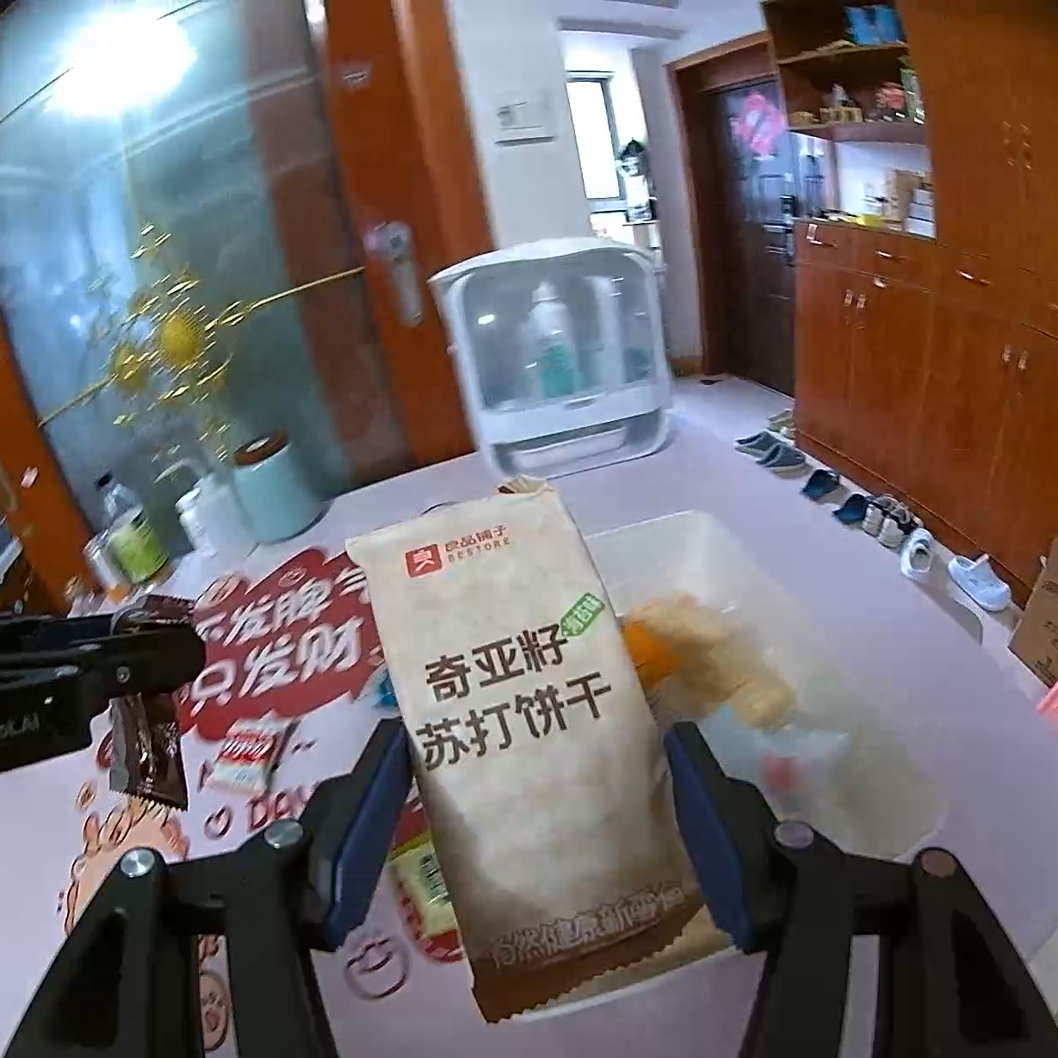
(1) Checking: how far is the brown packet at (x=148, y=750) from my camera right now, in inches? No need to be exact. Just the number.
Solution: 5
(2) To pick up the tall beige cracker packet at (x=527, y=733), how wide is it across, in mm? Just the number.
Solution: 55
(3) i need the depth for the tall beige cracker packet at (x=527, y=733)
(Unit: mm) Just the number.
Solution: 113
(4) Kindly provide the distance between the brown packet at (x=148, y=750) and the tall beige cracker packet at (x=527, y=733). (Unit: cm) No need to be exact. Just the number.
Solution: 14
